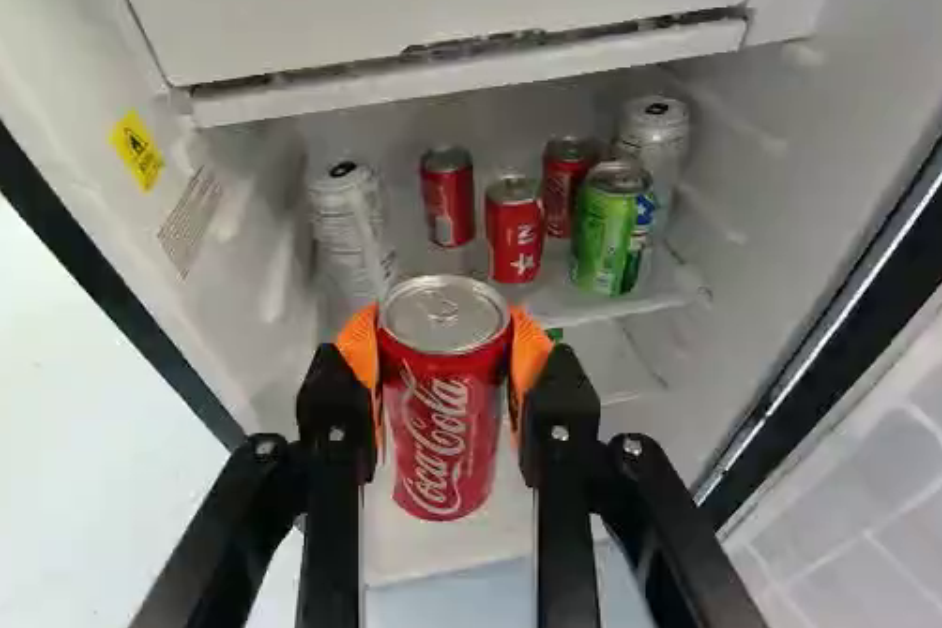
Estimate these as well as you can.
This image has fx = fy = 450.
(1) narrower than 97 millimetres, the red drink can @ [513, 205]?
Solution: yes
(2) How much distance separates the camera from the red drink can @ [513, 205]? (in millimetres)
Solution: 408 millimetres
